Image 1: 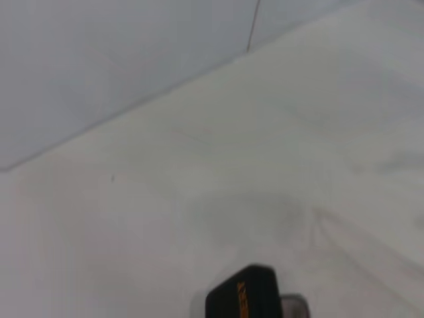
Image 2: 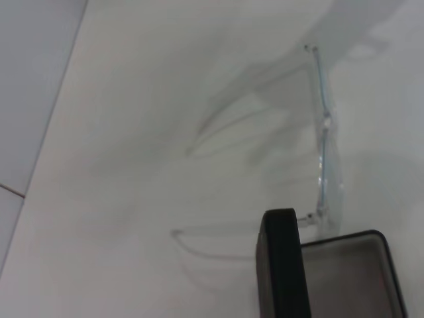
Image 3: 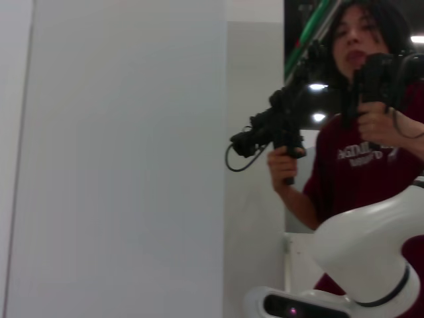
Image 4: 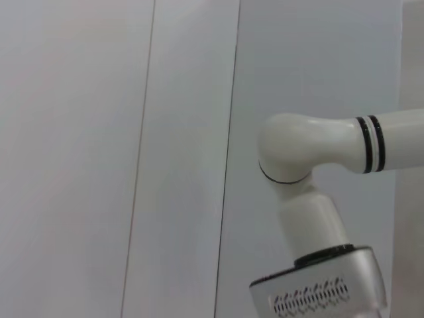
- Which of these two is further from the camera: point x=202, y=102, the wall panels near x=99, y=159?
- Point x=202, y=102, I'd say.
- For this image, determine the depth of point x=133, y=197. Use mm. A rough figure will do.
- It's 659 mm away.
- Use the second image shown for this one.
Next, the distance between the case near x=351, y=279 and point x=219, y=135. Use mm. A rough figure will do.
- They're about 175 mm apart.
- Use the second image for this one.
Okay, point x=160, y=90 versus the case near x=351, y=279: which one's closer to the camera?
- The case near x=351, y=279, by the look of it.
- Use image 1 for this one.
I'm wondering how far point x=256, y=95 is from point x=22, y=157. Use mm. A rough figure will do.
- I'd say 266 mm.
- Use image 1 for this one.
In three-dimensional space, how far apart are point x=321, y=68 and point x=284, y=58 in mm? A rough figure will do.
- It comes to 50 mm.
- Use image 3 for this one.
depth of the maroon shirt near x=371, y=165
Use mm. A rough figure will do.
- It's 993 mm away.
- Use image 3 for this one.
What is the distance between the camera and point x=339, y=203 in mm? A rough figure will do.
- Roughly 1085 mm from the viewpoint.
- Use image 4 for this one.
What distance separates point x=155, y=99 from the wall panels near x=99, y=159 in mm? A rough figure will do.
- About 172 mm apart.
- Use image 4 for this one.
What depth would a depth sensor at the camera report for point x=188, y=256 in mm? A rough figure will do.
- 835 mm or so.
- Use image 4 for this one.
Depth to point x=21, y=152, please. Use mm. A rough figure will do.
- Roughly 472 mm from the viewpoint.
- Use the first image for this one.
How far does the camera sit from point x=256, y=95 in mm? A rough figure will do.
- The camera is 487 mm from point x=256, y=95.
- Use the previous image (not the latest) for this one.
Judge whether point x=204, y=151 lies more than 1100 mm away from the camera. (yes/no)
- no
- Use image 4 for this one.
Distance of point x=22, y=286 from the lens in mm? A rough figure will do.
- Around 479 mm.
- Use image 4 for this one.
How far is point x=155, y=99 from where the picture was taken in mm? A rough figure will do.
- Around 705 mm.
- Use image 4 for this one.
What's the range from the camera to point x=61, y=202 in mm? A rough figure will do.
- Roughly 526 mm.
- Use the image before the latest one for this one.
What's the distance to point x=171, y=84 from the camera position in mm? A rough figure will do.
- 787 mm, roughly.
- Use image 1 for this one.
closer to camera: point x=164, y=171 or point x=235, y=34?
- Point x=164, y=171 is nearer.
